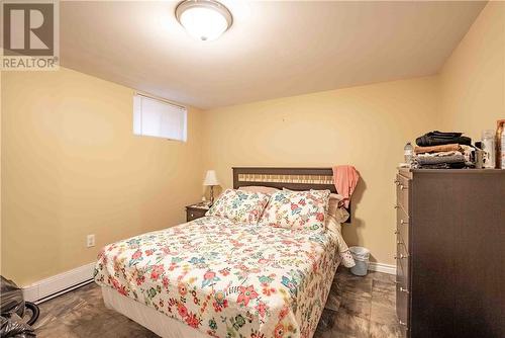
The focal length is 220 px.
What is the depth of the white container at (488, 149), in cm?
107.8
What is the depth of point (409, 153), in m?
1.783
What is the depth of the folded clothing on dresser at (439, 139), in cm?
126.4
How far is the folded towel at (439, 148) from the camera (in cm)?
120.6
